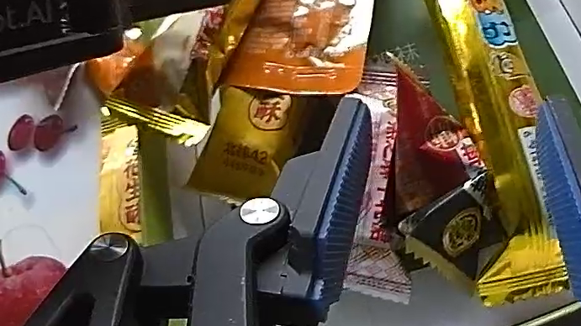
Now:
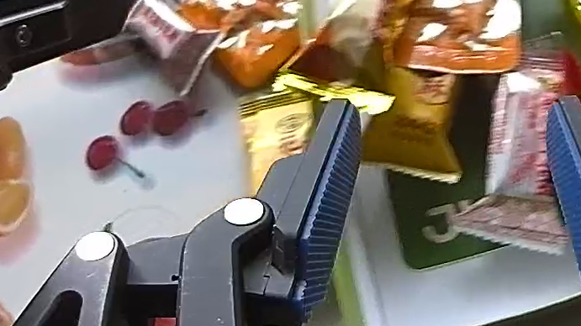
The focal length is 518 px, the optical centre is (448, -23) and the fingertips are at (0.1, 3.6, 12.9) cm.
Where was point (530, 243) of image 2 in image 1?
[371, 289]
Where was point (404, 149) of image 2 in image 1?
[236, 180]
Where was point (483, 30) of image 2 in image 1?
[329, 43]
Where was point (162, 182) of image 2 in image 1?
[40, 200]
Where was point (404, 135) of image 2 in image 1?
[235, 164]
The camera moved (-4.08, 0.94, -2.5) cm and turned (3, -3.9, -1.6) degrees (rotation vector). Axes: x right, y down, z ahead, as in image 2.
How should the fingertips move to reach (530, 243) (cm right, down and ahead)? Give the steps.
Same point in image 1: (371, 289)
Lens distortion: too large to triangulate
Depth by eye ≈ 14.4 cm
Right of the camera ≈ 2.5 cm
Down from the camera ≈ 8.2 cm
From the fingertips = (right, down, depth) - fingertips = (2.5, 8.2, 14.4) - (0.1, 3.6, 12.9) = (2.4, 4.6, 1.5) cm
Between the fingers? no
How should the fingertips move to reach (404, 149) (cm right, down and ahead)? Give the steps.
Same point in image 1: (236, 180)
Lens distortion: too large to triangulate
Depth by eye ≈ 16.2 cm
Right of the camera ≈ -1.5 cm
Down from the camera ≈ 5.6 cm
From the fingertips = (right, down, depth) - fingertips = (-1.5, 5.6, 16.2) - (0.1, 3.6, 12.9) = (-1.6, 2.0, 3.3) cm
Between the fingers? no
